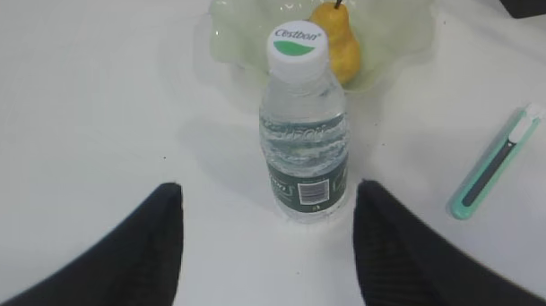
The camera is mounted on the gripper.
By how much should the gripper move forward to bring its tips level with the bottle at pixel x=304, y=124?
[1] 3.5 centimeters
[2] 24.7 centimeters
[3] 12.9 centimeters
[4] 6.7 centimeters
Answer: 3
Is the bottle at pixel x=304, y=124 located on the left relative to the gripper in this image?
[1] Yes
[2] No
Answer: 2
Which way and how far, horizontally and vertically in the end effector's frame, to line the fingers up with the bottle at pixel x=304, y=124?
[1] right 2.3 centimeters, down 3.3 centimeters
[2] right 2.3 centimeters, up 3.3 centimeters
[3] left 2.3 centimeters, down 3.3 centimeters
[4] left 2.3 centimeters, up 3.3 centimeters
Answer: 1
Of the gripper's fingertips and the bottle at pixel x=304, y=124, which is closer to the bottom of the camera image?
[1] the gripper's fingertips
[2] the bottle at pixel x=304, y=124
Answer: 1
